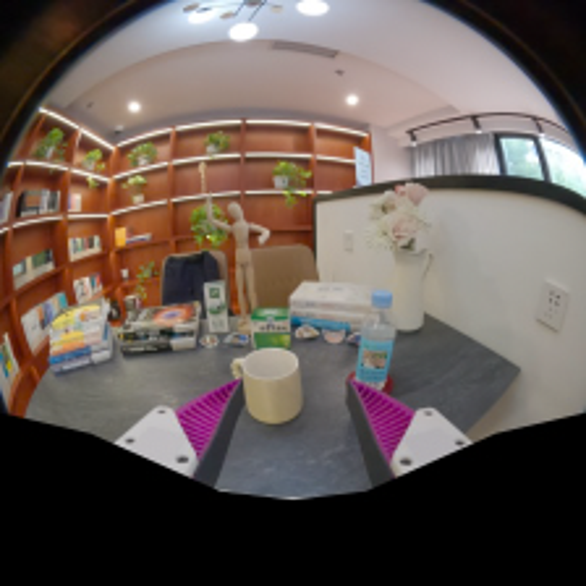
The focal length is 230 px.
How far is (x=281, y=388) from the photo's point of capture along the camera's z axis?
0.903 feet

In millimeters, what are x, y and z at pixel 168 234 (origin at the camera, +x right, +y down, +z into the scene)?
(-1436, -658, 2272)

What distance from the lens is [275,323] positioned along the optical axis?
18.73 inches

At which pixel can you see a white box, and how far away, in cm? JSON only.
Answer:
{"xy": [333, 310], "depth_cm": 56.2}

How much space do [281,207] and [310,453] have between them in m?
2.524

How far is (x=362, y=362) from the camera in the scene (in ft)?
1.068

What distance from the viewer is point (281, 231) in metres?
2.552

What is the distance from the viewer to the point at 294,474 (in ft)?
0.678

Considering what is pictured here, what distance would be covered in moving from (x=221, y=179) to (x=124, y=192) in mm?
1269

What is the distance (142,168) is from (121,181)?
1.470 ft

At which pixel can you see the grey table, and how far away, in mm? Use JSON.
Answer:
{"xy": [289, 446], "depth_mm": 253}

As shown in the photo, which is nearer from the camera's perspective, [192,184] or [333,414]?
[333,414]

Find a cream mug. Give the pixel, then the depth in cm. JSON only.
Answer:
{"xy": [268, 385], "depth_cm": 27.0}

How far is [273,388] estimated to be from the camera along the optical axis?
272mm

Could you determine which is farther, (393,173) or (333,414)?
(393,173)

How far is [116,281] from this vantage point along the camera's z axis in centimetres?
208.9

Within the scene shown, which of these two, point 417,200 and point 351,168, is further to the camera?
point 351,168

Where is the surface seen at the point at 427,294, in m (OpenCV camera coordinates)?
(0.416, 0.008, 0.628)

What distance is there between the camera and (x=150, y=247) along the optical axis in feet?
7.405

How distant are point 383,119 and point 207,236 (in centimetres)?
248.1

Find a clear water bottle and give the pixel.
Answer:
(378, 346)
